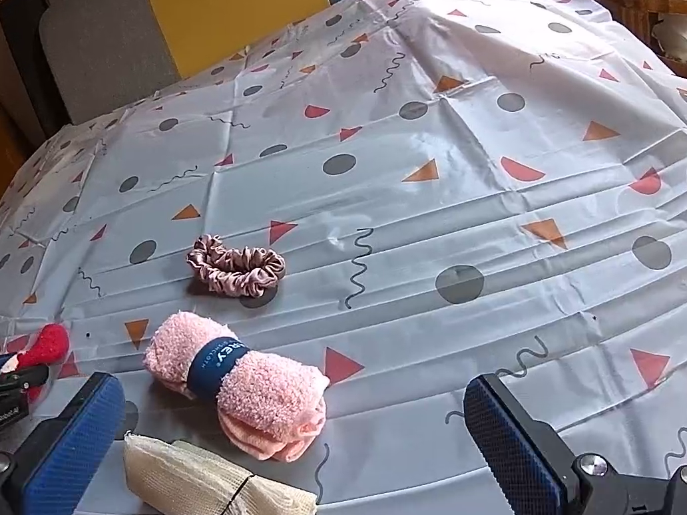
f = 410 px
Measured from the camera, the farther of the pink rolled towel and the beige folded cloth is the pink rolled towel.
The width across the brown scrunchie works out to 0.037m.
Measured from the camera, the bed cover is 0.247m away.
